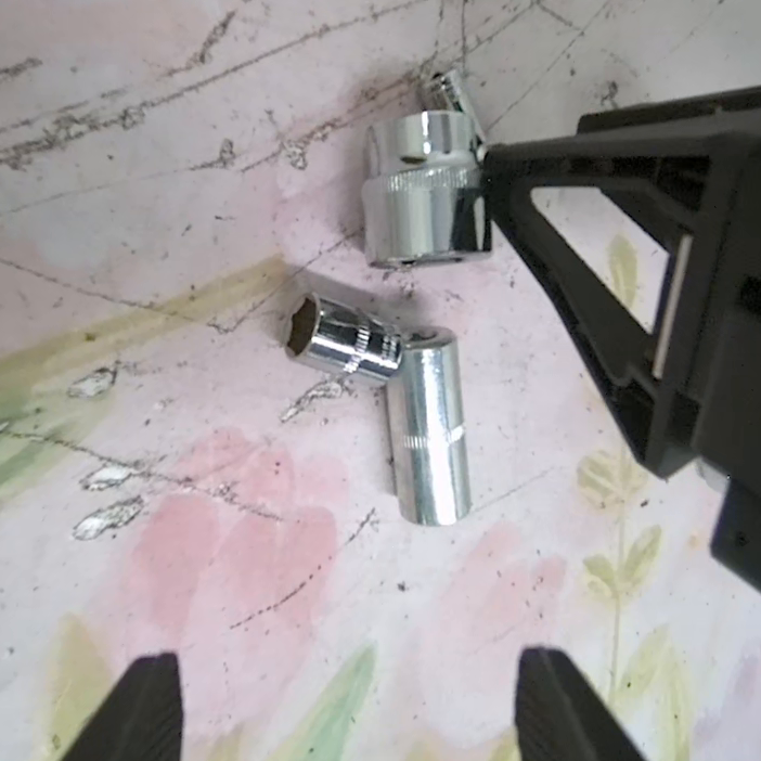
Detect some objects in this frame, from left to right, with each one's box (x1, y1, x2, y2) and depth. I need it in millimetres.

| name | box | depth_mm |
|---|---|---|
| silver metal socket | [285, 294, 405, 383] | 173 |
| silver metal socket | [362, 109, 491, 268] | 175 |
| silver metal socket | [386, 328, 470, 527] | 186 |
| silver metal socket | [420, 66, 486, 152] | 198 |

